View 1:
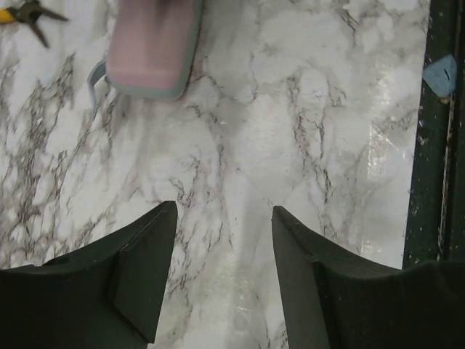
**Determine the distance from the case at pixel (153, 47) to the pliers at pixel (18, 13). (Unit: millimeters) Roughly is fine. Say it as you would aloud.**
Two hundred forty-six millimetres

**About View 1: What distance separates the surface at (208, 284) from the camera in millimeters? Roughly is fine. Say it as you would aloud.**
Two hundred sixty millimetres

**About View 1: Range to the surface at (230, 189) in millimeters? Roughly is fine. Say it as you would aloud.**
Two hundred seventy-one millimetres

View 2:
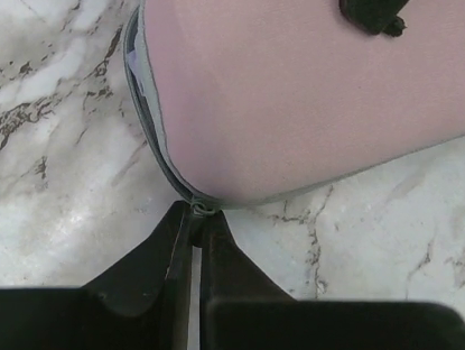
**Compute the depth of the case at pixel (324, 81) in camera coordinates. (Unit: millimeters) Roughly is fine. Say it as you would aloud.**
One hundred twelve millimetres

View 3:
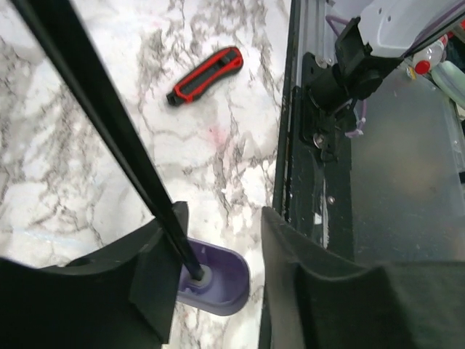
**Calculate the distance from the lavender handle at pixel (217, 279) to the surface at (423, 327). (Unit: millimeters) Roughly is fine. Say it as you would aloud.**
One hundred twenty-five millimetres

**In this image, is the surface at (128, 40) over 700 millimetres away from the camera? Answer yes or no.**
No

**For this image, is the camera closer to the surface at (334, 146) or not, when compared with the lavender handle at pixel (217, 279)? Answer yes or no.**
No

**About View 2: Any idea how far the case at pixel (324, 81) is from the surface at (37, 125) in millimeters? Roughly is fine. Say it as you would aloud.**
One hundred one millimetres

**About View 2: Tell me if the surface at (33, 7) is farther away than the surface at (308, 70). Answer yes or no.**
Yes

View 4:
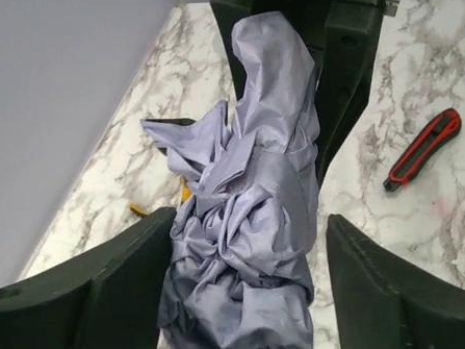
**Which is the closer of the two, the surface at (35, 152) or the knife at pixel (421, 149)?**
The knife at pixel (421, 149)

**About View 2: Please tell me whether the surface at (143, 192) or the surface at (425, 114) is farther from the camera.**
The surface at (143, 192)

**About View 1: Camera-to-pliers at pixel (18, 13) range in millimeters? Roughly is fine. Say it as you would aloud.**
Three hundred fifty-six millimetres

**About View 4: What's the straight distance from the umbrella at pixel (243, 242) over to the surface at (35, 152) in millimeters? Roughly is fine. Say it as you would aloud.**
Six hundred sixty-nine millimetres

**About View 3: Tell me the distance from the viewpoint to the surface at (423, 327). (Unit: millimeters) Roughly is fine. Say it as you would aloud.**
Thirty millimetres

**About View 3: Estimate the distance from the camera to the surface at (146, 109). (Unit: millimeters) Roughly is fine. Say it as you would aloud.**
Three hundred thirty-five millimetres

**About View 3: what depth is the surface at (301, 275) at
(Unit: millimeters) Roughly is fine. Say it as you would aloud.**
Sixty-three millimetres

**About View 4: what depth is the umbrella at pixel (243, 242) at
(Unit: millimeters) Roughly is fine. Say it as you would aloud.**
One hundred twenty-six millimetres

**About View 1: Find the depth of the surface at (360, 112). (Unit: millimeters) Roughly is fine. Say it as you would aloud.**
Two hundred fifty-seven millimetres

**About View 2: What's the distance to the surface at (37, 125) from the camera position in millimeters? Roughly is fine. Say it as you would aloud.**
One hundred fifty-three millimetres

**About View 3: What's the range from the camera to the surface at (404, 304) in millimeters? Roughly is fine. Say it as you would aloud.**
Thirty-two millimetres

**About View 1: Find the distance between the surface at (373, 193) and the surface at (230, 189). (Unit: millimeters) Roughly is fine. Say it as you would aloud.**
One hundred twenty-seven millimetres

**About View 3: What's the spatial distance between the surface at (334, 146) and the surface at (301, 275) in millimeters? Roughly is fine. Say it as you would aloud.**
Four hundred forty-eight millimetres

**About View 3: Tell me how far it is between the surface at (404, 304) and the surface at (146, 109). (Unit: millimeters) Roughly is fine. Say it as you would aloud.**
Three hundred forty-one millimetres

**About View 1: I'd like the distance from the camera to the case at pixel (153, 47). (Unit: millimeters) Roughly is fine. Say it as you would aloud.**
Two hundred forty-eight millimetres

